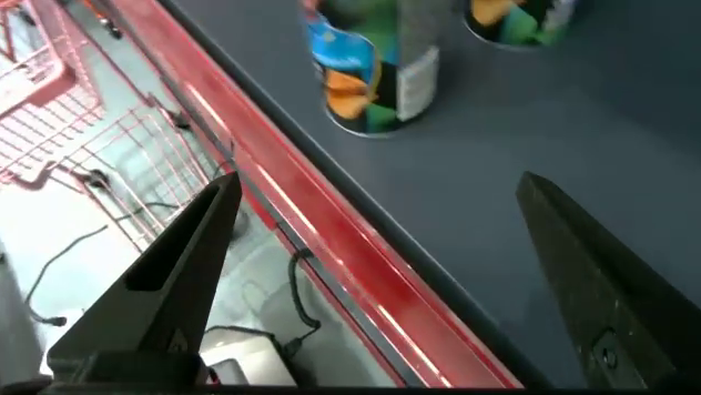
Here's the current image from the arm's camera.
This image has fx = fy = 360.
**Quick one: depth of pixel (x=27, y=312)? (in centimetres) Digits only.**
122.8

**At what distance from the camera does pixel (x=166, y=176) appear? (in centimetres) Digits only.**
130.7

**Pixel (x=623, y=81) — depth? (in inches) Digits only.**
8.0

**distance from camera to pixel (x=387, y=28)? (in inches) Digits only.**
5.4

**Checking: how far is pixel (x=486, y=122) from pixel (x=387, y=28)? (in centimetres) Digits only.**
8.9

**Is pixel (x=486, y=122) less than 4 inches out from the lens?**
Nope.

